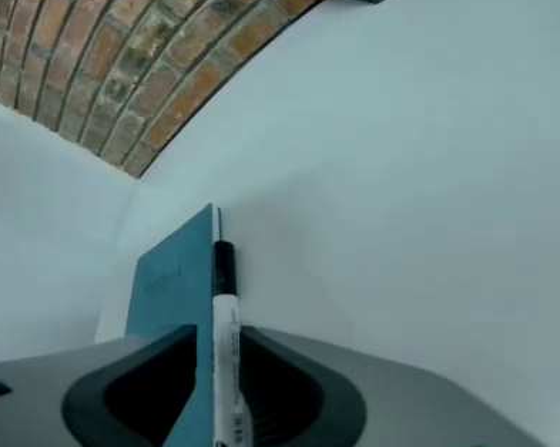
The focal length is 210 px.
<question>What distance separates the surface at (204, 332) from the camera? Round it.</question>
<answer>~12 cm</answer>
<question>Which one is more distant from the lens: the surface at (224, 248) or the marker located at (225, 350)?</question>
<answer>the surface at (224, 248)</answer>
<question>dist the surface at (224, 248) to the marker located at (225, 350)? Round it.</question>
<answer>~7 cm</answer>
